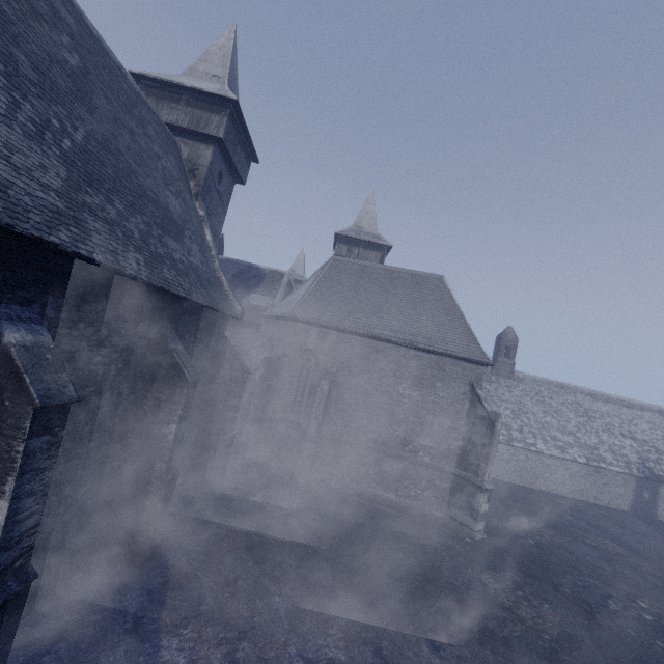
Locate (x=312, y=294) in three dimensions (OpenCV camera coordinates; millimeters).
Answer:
(-1069, -2108, 18484)

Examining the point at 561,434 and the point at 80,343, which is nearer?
the point at 80,343

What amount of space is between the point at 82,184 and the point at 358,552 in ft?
42.0

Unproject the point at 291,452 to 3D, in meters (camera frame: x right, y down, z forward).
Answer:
(-2.03, 5.97, 16.41)

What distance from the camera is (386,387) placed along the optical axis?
16.1 m

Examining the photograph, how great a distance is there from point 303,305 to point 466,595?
1351cm

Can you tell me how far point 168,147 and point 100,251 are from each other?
8678 millimetres

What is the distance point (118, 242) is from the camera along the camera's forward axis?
256 inches

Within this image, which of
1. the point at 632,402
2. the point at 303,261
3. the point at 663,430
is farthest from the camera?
the point at 303,261

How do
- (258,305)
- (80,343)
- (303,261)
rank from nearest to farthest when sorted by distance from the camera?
(80,343), (258,305), (303,261)

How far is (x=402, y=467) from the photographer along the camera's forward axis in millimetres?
15414

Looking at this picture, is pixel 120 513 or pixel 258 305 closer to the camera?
pixel 120 513

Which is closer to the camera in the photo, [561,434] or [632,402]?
[561,434]

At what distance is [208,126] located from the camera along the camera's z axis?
13398mm

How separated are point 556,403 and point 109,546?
34187 millimetres

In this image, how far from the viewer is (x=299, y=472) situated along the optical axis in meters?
15.0

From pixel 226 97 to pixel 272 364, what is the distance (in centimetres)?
1149

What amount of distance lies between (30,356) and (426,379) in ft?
47.0

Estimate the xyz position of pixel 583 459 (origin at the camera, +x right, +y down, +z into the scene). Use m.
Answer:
(19.68, 9.94, 25.97)

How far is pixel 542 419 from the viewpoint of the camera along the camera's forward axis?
93.2 ft

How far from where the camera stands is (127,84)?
32.9 ft

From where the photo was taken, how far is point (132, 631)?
668 cm

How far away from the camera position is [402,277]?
63.2ft
